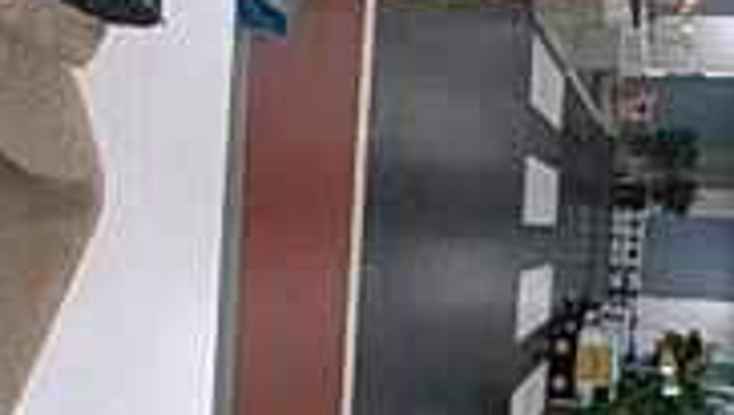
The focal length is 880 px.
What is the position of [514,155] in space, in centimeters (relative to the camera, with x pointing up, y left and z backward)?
(37.8, -107.7, -628.5)

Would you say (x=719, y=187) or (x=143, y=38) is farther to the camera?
(x=719, y=187)

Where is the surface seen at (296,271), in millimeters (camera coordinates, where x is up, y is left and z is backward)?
(-202, 206, -2779)

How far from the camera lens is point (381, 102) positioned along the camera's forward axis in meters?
3.444

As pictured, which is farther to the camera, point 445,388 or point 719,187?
point 719,187

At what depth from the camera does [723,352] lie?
10.476 meters

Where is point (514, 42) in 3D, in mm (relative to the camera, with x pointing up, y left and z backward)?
(1146, -1032, -6034)

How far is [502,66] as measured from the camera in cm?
567.6

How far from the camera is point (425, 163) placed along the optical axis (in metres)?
4.122

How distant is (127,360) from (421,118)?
3.487 meters

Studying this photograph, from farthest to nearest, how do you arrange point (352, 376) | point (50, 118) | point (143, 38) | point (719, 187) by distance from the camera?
point (719, 187) > point (352, 376) > point (143, 38) > point (50, 118)

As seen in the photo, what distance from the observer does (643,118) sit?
10830 mm

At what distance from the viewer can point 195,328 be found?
0.627 meters

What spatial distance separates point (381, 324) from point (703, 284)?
26.562 feet

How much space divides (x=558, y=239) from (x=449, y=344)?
4477 millimetres

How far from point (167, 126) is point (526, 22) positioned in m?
6.156

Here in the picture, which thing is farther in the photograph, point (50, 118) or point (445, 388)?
point (445, 388)

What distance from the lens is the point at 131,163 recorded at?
557 millimetres

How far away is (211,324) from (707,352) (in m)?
10.712

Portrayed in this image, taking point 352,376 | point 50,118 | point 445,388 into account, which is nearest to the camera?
point 50,118

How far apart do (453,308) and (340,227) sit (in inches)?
73.65

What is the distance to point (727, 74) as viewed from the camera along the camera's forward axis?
33.992 ft

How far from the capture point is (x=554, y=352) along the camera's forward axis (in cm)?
904.2
